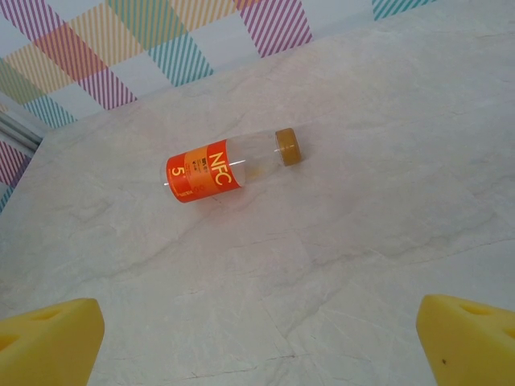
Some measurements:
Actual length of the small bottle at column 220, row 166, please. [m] Roughly 0.15 m.
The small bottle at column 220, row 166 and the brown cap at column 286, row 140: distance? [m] 0.08 m
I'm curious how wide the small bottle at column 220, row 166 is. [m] Somewhere near 0.06 m.
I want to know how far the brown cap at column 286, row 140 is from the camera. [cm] Close to 34 cm.
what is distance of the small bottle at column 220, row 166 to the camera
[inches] That's 13 in.
